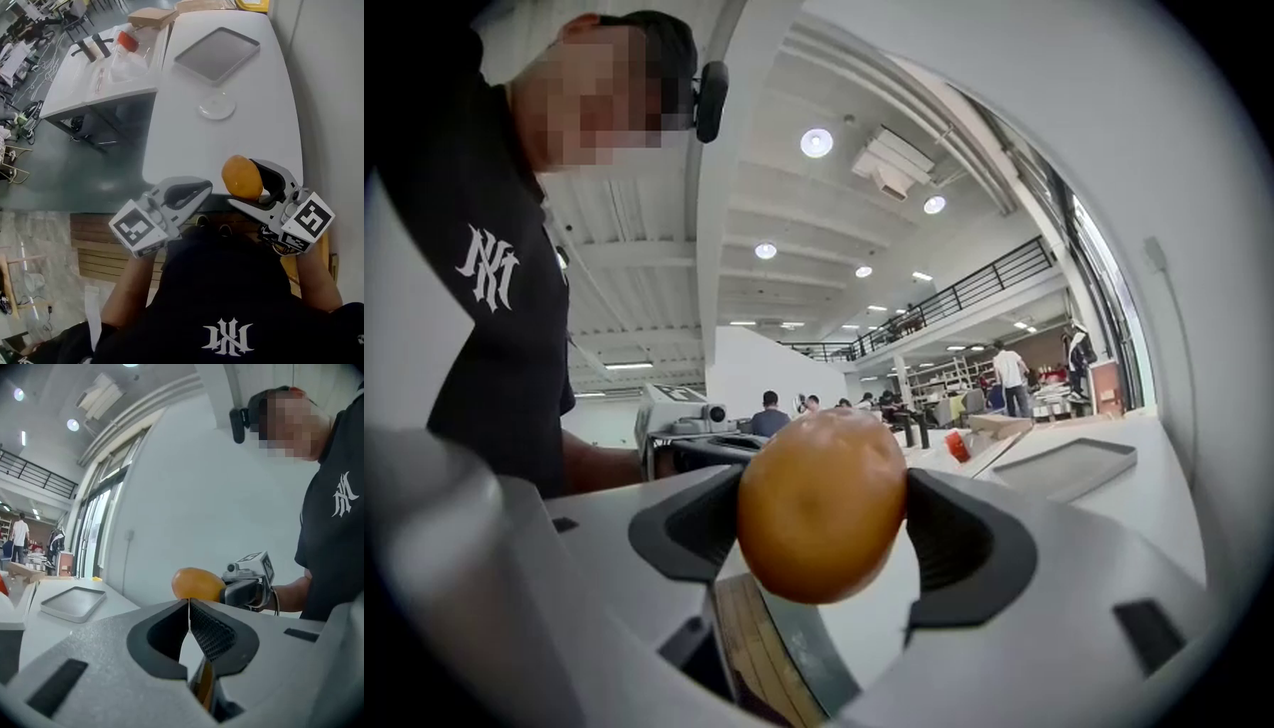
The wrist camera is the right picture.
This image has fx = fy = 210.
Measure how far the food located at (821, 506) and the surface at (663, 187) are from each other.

about 6.6 ft

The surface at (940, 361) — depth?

about 20.3 ft

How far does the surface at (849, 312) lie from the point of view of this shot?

about 22.4 ft

